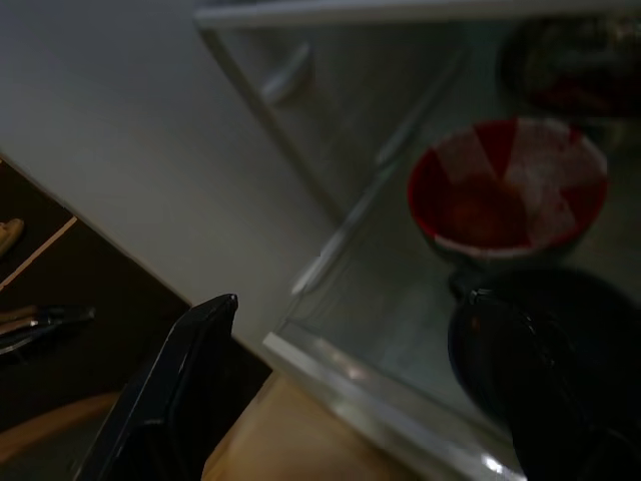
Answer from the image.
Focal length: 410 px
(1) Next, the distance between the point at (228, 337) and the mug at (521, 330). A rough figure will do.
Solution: 0.07 m
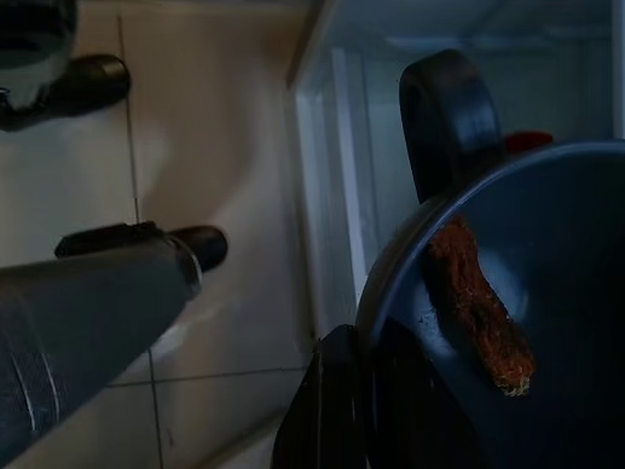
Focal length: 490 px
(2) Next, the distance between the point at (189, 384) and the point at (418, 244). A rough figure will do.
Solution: 0.64 m
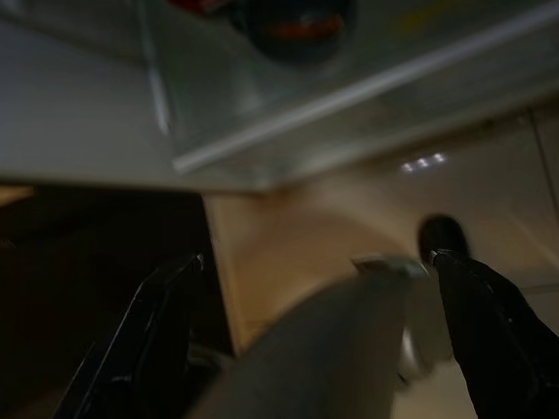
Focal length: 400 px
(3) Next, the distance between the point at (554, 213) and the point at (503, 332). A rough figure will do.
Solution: 0.55 m
